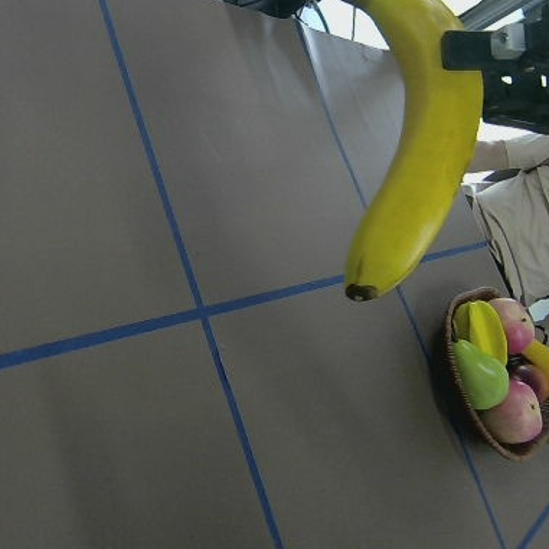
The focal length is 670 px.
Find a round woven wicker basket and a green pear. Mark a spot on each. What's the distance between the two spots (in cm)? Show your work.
Round woven wicker basket: at (515, 451), depth ≈ 86.3 cm
Green pear: at (483, 375), depth ≈ 82.7 cm
Difference across the image ≈ 12.2 cm
Depth difference = 86.3 - 82.7 = 3.6 cm
Distance = √(difference across the image² + depth difference²) = √(12.2² + 3.6²) = 12.7 cm
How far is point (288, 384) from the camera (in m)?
0.69
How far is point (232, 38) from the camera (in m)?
0.88
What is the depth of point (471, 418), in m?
0.88
